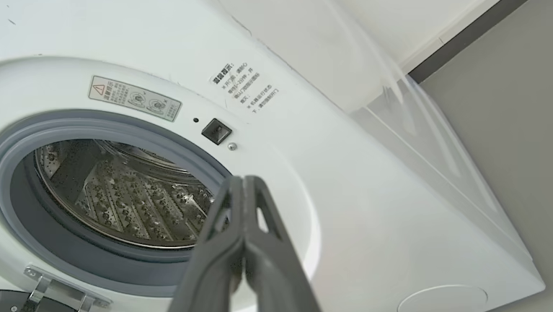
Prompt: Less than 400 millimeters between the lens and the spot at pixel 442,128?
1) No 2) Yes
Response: 1) No

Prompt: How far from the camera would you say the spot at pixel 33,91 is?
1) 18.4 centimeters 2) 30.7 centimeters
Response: 2) 30.7 centimeters

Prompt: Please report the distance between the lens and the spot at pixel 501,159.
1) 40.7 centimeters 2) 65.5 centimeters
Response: 2) 65.5 centimeters

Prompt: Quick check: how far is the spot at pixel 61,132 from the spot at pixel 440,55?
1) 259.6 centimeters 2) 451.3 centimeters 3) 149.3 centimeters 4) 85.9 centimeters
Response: 4) 85.9 centimeters

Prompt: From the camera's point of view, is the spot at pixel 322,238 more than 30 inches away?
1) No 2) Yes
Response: 1) No

